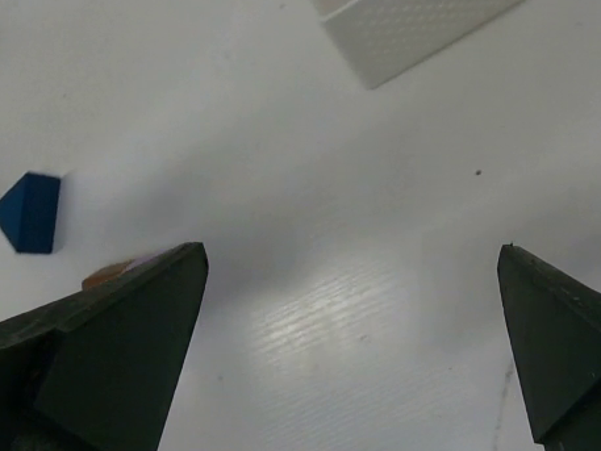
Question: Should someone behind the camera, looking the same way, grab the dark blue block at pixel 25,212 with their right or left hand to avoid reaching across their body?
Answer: left

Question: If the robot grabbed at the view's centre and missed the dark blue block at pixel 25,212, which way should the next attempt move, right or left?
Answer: left

